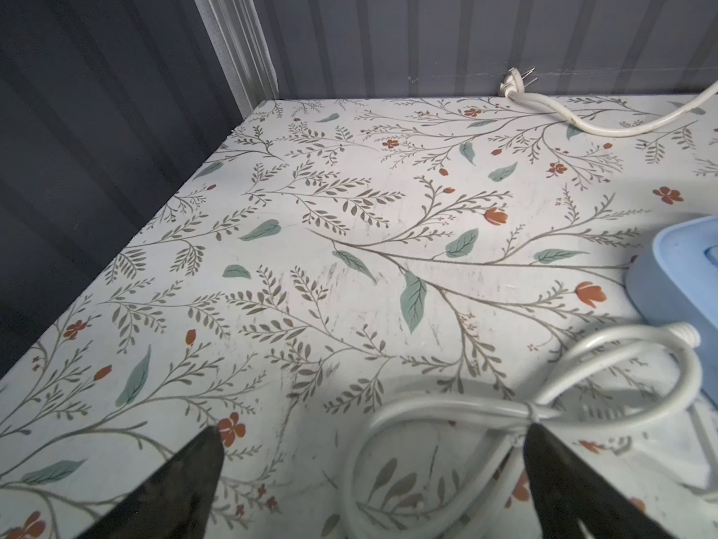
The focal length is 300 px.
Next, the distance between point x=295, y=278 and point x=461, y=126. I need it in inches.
8.4 inches
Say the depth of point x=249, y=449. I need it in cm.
14.4 centimetres
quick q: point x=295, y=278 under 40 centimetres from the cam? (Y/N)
Y
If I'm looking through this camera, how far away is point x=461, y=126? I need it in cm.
28.9 centimetres
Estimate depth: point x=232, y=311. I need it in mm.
196 millimetres
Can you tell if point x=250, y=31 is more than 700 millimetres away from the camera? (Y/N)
N
